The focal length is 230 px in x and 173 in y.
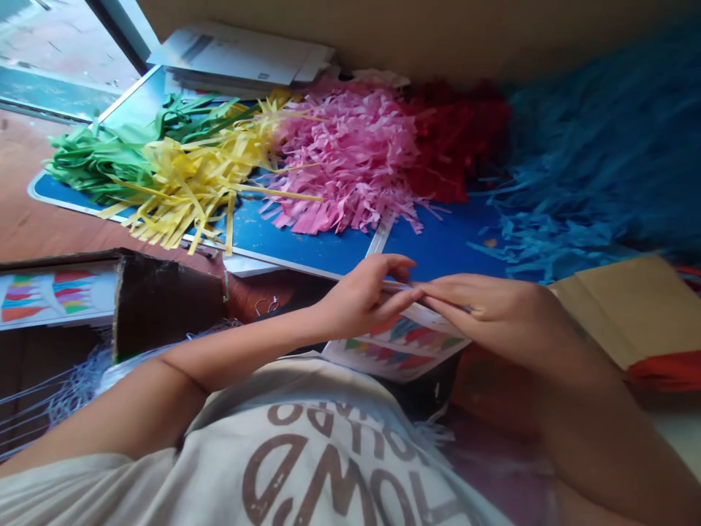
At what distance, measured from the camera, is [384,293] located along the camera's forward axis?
240 mm

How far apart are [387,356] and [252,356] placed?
178mm

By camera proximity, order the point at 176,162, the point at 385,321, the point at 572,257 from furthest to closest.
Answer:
the point at 572,257 → the point at 176,162 → the point at 385,321

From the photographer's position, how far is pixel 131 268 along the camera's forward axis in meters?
0.407

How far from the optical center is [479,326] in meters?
0.198

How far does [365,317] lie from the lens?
214 mm

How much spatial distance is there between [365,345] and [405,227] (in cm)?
25.6

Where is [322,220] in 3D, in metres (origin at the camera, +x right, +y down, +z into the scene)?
(-0.048, -0.094, 0.378)

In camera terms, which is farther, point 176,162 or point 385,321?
point 176,162

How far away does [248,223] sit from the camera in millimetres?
365

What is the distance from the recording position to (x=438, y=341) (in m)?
0.273

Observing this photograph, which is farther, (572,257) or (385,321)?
(572,257)

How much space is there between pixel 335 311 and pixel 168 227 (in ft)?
1.064

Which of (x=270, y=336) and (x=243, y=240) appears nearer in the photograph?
(x=270, y=336)

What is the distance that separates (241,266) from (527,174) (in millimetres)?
814

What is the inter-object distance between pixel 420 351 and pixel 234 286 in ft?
2.462

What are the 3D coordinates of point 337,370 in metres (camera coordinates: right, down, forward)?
(-0.021, 0.221, 0.359)

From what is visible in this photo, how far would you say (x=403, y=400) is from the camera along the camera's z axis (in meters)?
0.374

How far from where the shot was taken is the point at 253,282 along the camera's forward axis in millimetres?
842

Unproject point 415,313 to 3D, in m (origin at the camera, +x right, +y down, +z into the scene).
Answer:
(0.065, 0.068, 0.242)

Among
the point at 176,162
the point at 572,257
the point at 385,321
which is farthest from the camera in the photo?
the point at 572,257

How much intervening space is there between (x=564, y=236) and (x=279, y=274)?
779mm

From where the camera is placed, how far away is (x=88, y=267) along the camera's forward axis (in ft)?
1.322
